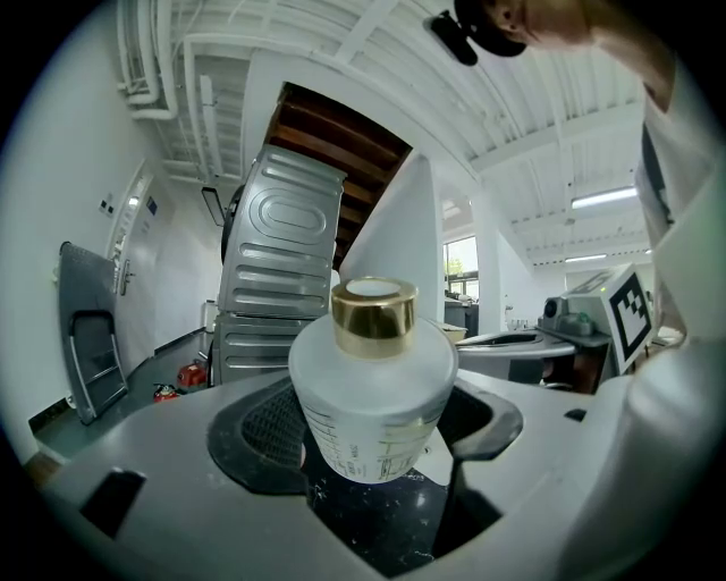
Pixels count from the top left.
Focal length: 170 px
In camera coordinates, point (456, 153) has a depth of one hundred twenty-five centimetres.
Point (459, 180) lies at roughly one hundred fifty-four centimetres from the camera.
The camera sees point (507, 176) at a depth of one hundred fifty-two centimetres.
